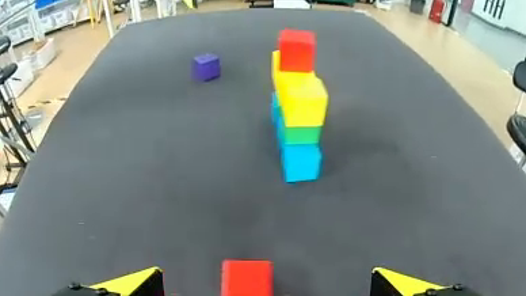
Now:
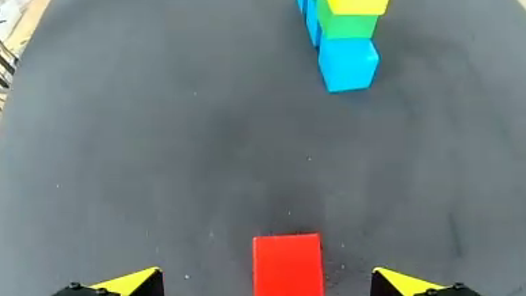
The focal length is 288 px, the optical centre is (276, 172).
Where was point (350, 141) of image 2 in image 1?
[298, 215]
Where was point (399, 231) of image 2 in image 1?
[331, 275]
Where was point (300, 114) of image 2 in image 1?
[264, 196]
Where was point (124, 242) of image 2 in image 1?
[127, 269]
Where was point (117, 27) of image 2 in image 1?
[136, 117]
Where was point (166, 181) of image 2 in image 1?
[165, 231]
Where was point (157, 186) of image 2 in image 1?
[159, 234]
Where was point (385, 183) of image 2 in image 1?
[322, 243]
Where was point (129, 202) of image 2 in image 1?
[136, 243]
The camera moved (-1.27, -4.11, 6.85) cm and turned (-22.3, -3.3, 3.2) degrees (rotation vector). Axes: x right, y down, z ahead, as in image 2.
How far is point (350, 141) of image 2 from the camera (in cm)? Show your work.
Same point in image 1: (298, 215)
Lens distortion: small
With the camera's turn undone = (298, 215) rotated by (22.3, 3.3, -3.2) degrees = (315, 99)
Parallax in y = 99 - 141 = -42 px
Pixels from centre = 99 - 172 = -73 px
Depth = (focal length × move down - pixels from centre × move ahead) / parallax = (288 × (-4.11) - (-73) × 6.85) / (-42) = (-1183.68 - (-500.05)) / (-42) = -683.63 / (-42) = 16.3 cm
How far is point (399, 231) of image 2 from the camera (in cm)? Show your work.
Same point in image 1: (331, 275)
Lens distortion: too large to triangulate
Depth ≈ 15.0 cm
